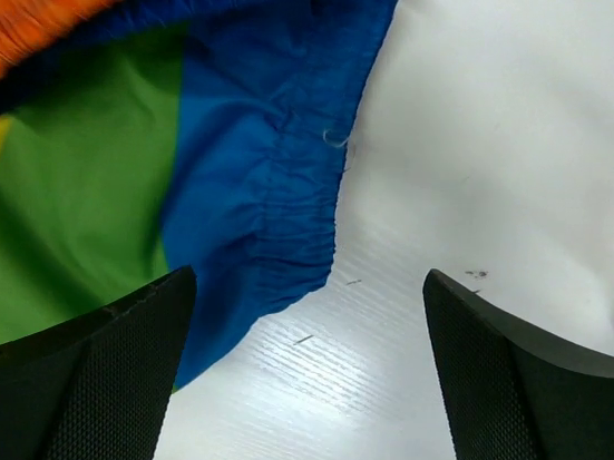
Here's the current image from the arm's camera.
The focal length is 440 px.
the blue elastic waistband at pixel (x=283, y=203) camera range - 7.1 in.
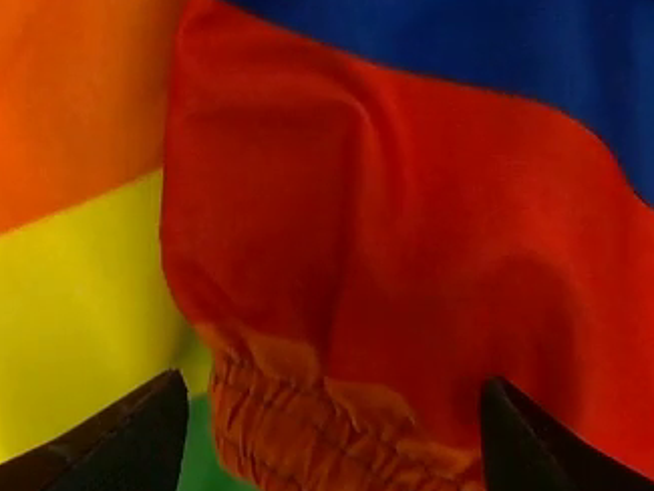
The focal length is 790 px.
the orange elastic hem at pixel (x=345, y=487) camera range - 6.2 in.
